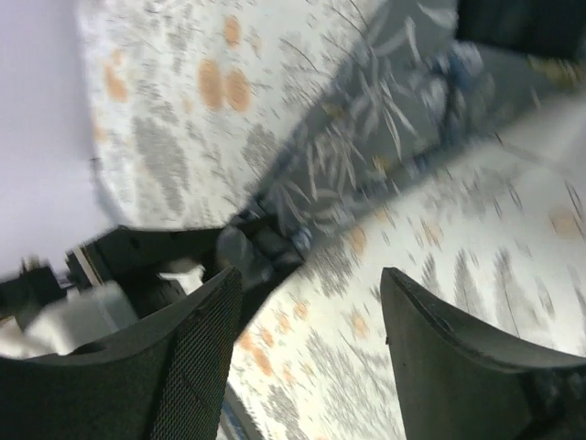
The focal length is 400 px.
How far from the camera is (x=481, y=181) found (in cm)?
16.3

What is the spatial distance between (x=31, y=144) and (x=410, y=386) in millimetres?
758

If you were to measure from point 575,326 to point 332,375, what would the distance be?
17.9 cm

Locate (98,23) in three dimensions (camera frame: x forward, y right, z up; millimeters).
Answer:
(462, -221, 224)

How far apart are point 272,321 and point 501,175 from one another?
0.769 ft

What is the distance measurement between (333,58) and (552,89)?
0.355ft

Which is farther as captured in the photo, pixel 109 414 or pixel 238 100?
pixel 238 100

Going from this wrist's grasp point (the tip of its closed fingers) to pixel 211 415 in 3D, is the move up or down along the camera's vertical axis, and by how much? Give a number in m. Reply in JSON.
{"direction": "down", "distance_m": 0.032}

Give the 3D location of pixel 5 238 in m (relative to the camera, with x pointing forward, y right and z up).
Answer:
(0.757, -0.532, -0.035)

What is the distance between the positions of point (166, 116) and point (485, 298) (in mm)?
328

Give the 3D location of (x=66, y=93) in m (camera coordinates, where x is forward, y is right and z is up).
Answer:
(0.655, -0.364, 0.204)

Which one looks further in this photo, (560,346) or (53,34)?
(53,34)

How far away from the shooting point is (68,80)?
643mm

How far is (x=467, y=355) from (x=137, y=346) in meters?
0.058

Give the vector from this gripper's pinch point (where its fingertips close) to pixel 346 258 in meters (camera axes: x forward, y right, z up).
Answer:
(0.094, 0.026, -0.003)

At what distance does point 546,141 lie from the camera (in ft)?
0.457

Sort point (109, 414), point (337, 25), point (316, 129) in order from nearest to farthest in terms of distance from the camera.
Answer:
point (109, 414), point (337, 25), point (316, 129)

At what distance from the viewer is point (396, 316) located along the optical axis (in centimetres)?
11.9

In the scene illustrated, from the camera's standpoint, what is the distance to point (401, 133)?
18.7cm

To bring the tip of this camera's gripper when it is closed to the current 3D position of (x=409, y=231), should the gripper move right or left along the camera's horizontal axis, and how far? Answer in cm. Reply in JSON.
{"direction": "right", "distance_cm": 5.2}

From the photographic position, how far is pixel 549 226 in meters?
0.146

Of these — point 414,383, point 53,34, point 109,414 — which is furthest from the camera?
point 53,34

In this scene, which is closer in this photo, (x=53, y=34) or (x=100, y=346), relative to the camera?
(x=100, y=346)

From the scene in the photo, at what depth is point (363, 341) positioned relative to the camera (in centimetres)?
25.1

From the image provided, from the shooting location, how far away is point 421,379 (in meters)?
0.092

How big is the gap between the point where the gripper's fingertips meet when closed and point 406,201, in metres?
0.075

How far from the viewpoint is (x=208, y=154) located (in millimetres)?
344
